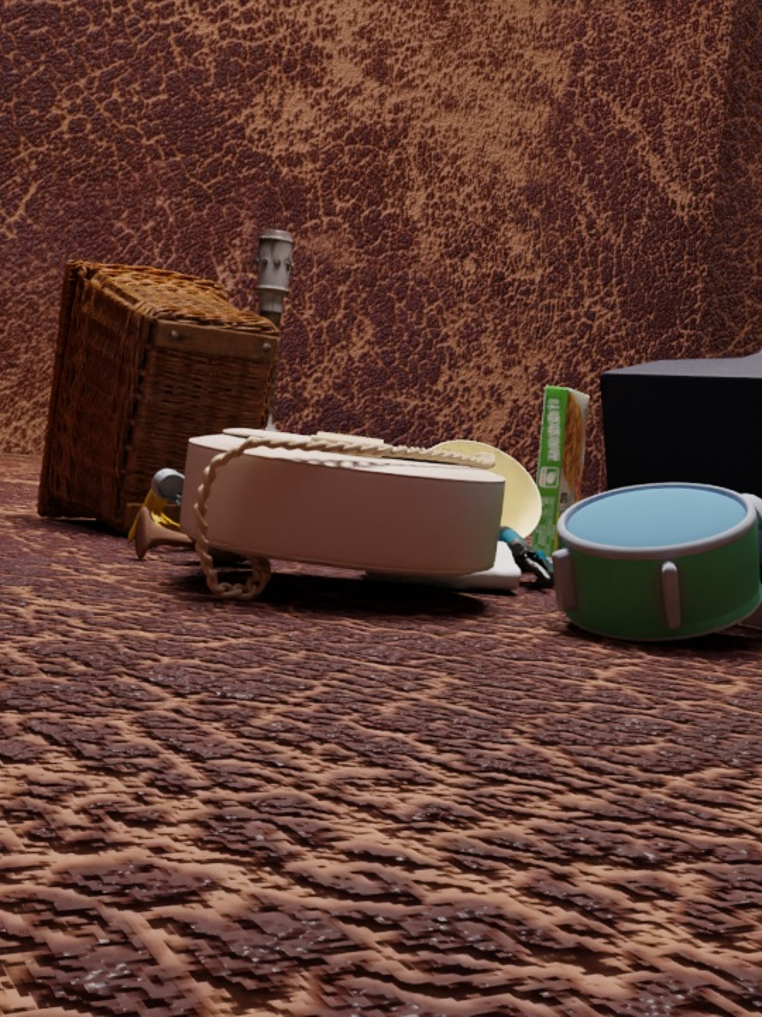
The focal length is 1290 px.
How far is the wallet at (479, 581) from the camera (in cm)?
97.2
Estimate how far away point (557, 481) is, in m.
1.241
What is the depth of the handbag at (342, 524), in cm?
86.8
